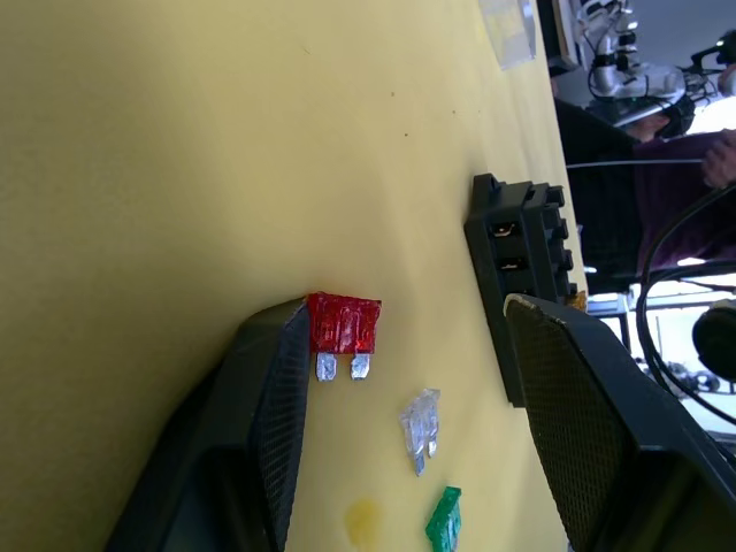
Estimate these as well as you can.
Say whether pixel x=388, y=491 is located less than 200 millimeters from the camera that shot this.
Yes.

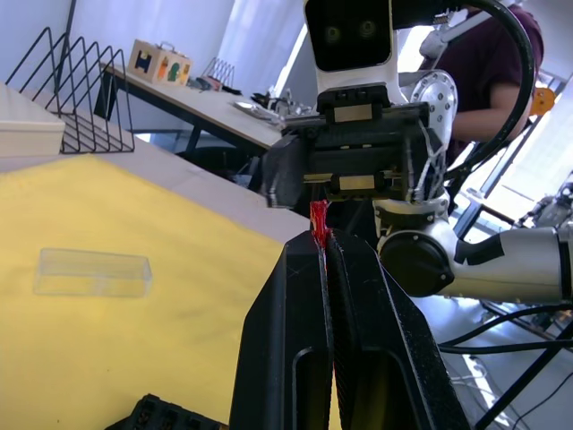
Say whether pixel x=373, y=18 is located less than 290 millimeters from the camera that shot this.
Yes.

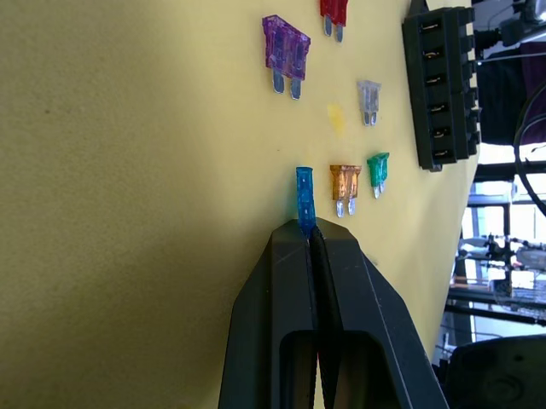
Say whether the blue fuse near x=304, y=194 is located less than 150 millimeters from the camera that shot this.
Yes.

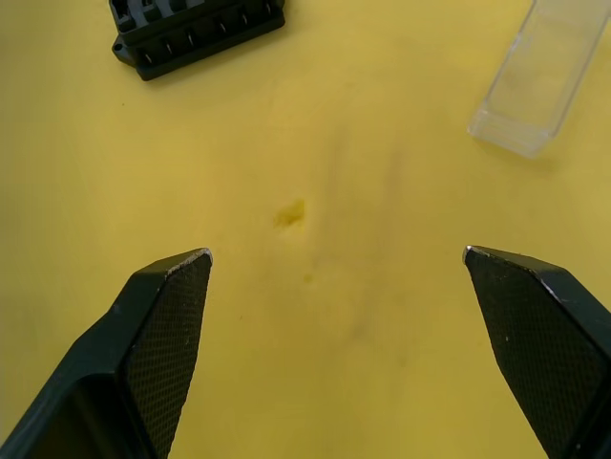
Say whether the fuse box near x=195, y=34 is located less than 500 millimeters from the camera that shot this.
Yes.

